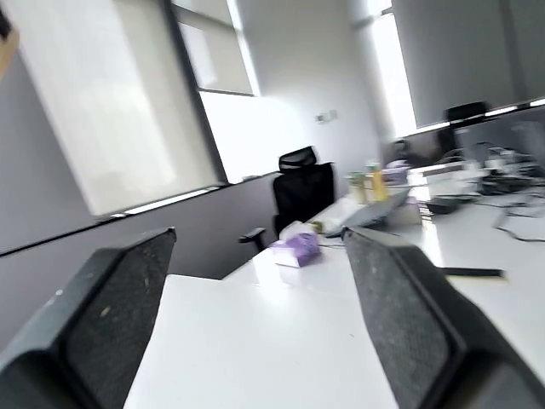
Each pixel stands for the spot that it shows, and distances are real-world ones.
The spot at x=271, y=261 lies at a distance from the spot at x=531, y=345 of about 0.58 metres.
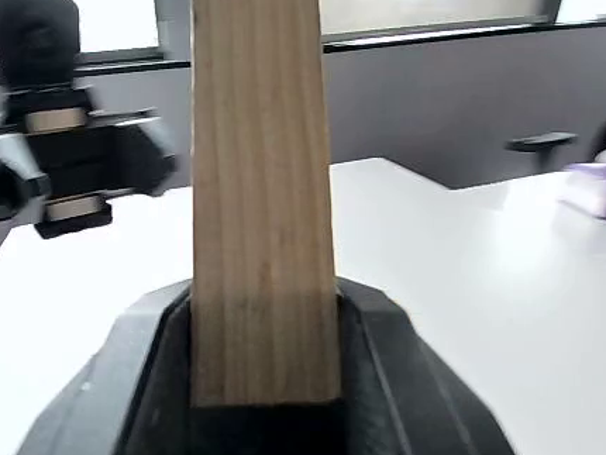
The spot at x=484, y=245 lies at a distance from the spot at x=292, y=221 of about 0.58 metres.
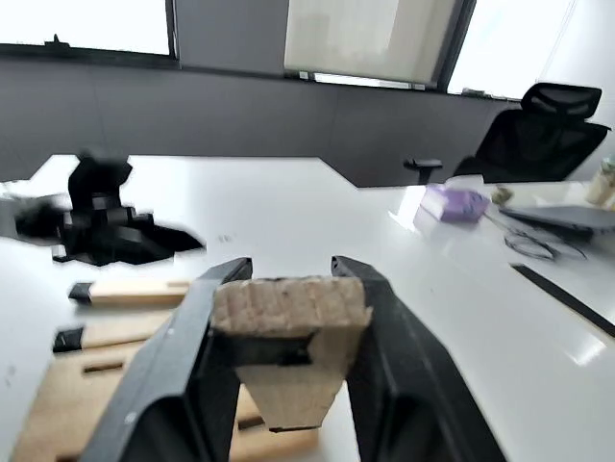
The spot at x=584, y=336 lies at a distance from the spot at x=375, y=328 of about 0.57 metres.
